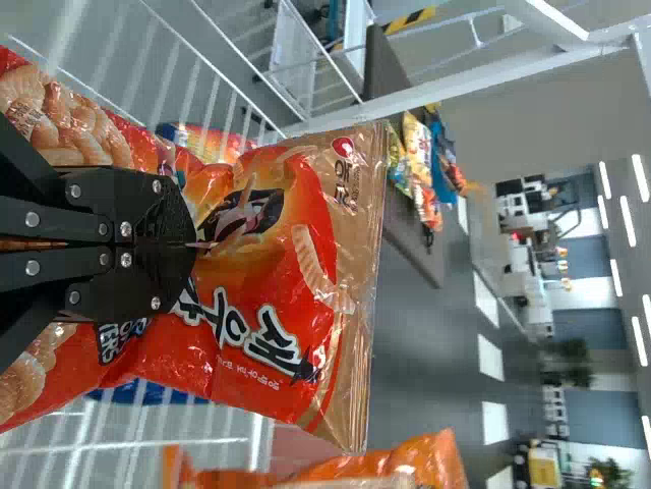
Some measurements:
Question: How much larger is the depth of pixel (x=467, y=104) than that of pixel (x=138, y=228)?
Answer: ~1.730 m

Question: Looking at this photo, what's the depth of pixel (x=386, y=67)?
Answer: ~1.420 m

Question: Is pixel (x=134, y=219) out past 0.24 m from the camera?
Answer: nope

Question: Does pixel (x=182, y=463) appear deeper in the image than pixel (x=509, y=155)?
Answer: nope

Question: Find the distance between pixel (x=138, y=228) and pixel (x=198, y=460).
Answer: ~0.258 m

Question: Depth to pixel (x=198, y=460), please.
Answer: ~0.313 m

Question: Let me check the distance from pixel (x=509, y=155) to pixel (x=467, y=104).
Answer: ~0.433 m

